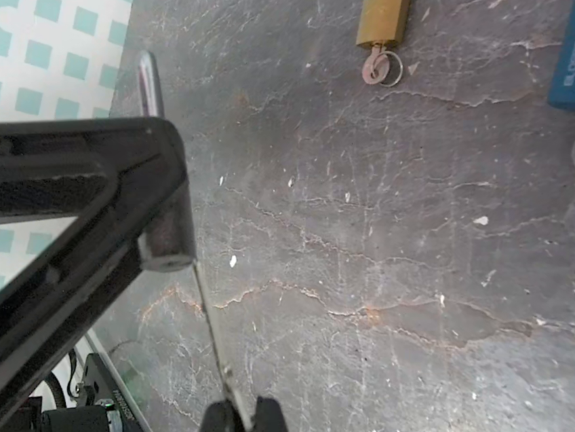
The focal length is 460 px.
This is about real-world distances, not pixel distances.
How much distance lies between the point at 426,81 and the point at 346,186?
0.063m

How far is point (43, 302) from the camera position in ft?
0.263

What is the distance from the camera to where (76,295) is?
8.5 centimetres

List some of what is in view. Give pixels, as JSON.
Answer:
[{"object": "key", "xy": [233, 391]}]

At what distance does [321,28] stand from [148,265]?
0.215 metres

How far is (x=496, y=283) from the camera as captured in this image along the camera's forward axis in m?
0.184

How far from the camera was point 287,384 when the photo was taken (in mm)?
264

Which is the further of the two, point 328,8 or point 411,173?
point 328,8

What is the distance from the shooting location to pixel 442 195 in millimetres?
204

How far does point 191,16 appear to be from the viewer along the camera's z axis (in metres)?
0.411

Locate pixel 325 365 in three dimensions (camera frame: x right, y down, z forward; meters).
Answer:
(0.018, 0.071, 0.244)

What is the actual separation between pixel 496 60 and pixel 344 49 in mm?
90

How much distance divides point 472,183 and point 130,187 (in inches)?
5.91

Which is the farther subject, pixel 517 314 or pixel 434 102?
pixel 434 102

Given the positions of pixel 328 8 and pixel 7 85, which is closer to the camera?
pixel 328 8

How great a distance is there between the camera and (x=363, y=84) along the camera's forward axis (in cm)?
24.4

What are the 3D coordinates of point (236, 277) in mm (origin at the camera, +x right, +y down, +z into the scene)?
(-36, 38, 311)

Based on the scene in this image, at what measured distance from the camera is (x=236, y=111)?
33.5 centimetres
